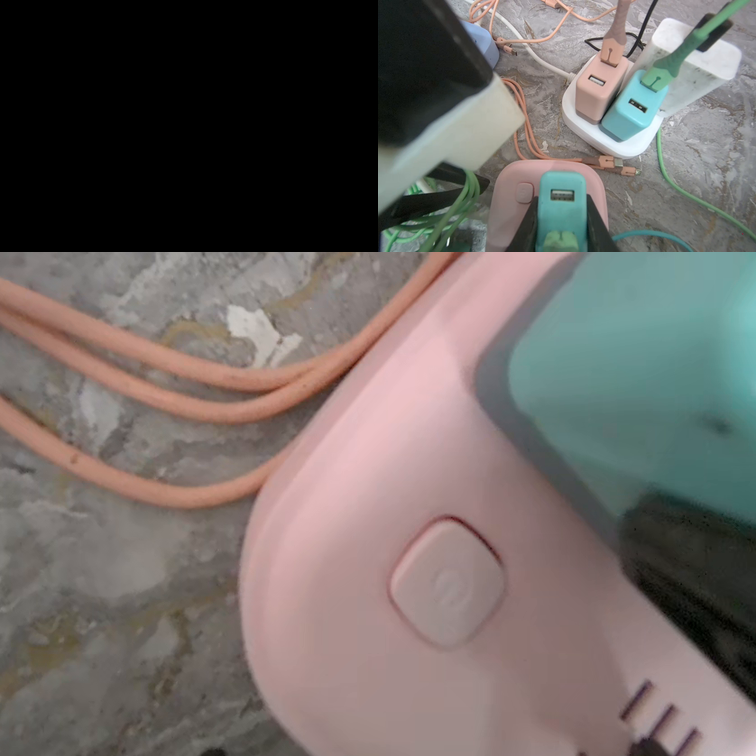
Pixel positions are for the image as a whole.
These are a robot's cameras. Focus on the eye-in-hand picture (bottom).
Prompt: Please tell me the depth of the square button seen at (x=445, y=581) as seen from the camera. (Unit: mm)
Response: Approximately 87 mm

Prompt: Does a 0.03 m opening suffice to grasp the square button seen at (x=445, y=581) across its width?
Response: Yep

